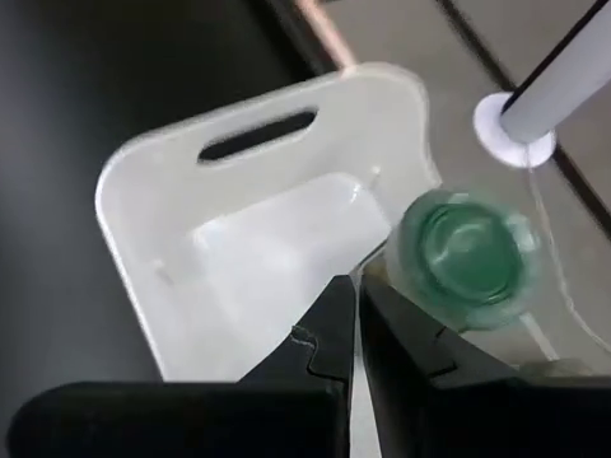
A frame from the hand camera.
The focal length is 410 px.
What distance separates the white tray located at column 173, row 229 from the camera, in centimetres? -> 20.6 centimetres from the camera.
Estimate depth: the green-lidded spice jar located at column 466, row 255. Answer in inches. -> Roughly 4.7 inches from the viewpoint.
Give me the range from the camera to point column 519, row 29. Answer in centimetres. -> 157.6 centimetres from the camera.
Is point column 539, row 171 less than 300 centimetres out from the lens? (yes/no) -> yes
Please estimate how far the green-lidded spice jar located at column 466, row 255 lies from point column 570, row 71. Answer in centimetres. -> Around 122.6 centimetres, point to point.
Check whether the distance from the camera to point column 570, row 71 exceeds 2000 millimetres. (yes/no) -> no
